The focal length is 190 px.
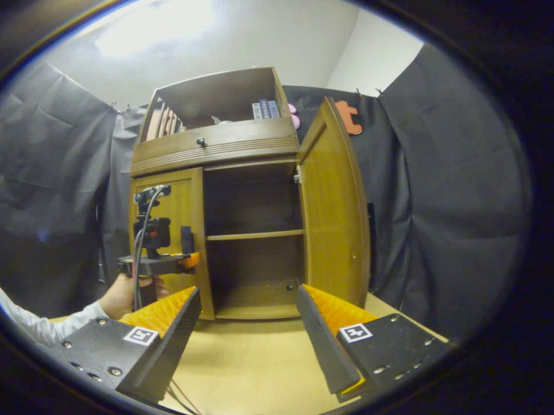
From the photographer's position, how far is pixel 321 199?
1.111ft

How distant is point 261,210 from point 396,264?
2.707 feet

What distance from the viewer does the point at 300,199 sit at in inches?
19.59

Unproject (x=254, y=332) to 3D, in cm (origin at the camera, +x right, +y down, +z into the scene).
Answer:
(-5.3, 44.6, 45.6)

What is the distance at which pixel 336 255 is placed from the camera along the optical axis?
0.882 ft

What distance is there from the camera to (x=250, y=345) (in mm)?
380

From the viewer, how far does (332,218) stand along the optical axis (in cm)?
28.6

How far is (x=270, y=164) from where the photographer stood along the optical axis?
51.3 cm

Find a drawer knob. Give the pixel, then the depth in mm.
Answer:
(201, 142), 465 mm

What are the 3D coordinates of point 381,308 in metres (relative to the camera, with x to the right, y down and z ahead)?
(0.414, 0.413, 0.515)

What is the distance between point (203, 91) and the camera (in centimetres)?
65.9

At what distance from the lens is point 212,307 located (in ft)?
1.40

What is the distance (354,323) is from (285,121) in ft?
1.84

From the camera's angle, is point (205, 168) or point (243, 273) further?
point (243, 273)

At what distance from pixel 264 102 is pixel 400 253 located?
3.670ft

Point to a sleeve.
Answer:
(44,328)

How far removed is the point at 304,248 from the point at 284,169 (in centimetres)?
28.7

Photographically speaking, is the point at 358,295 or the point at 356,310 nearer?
the point at 356,310

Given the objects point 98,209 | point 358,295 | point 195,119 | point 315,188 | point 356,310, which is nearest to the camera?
point 356,310

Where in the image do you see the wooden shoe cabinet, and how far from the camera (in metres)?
(223, 150), 0.477 metres
